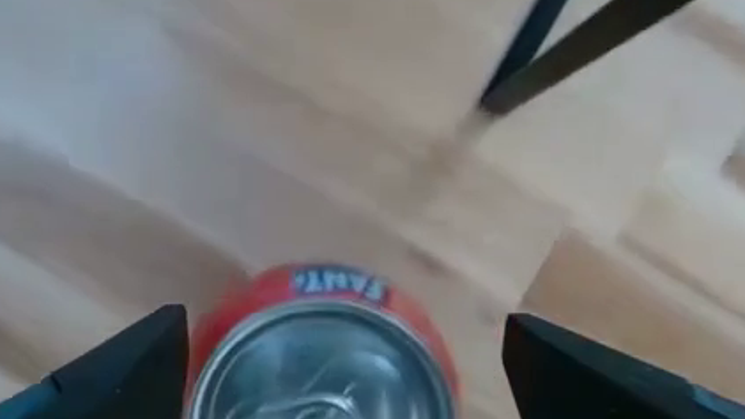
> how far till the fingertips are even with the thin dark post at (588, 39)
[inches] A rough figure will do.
3 in.
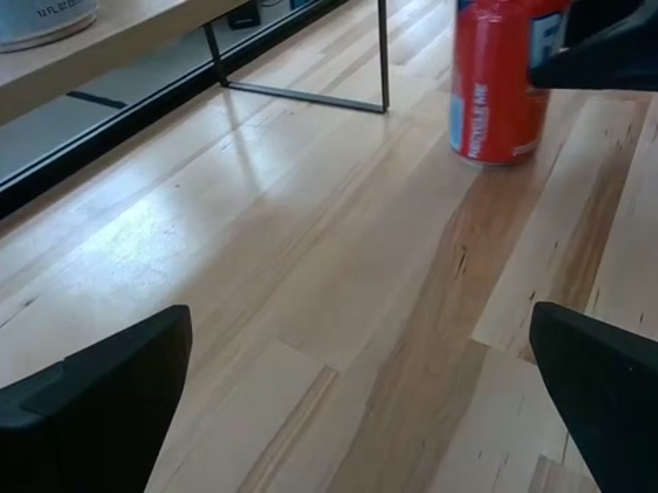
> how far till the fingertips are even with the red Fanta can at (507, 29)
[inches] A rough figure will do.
7 in.
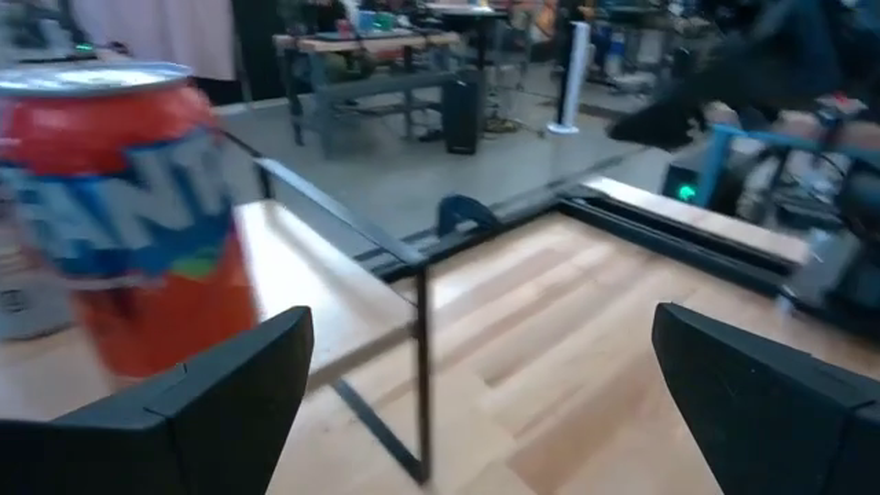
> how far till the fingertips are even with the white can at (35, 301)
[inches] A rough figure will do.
3 in.
